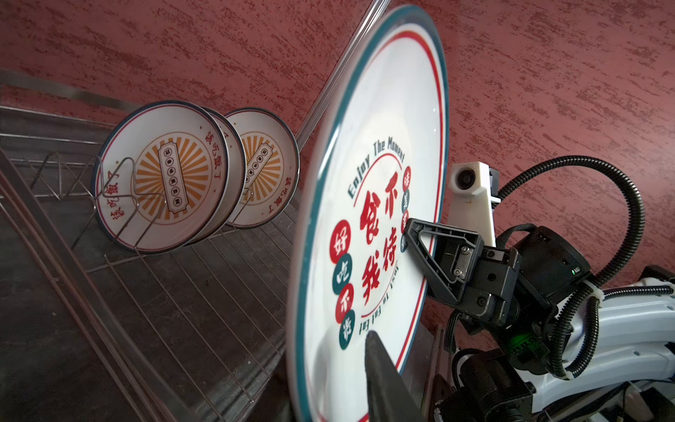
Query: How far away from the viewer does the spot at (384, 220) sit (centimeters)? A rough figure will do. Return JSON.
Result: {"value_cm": 14}
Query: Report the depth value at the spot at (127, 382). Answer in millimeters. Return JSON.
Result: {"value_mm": 209}
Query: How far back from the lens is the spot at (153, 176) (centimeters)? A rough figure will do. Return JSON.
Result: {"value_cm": 30}
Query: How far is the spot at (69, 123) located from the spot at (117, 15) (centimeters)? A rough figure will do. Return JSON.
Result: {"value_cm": 18}
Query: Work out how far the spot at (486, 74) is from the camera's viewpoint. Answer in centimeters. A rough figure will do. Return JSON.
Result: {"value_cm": 64}
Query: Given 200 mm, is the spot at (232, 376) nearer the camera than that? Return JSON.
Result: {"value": false}
